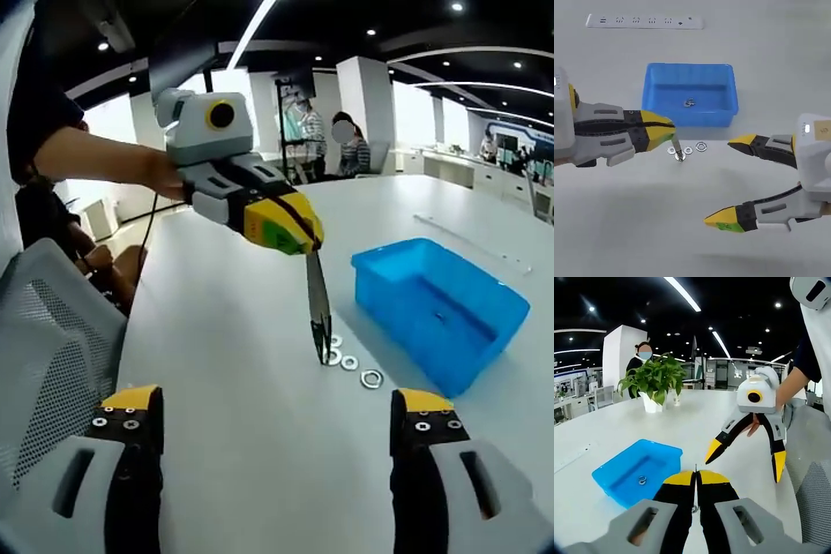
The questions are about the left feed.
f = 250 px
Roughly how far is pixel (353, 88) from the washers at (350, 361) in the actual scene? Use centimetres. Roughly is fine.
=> 466
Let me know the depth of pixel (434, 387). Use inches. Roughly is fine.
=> 6
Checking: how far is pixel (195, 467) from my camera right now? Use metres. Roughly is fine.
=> 0.12
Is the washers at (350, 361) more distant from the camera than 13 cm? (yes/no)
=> Yes
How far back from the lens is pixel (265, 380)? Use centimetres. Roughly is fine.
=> 19
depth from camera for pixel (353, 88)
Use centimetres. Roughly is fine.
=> 315
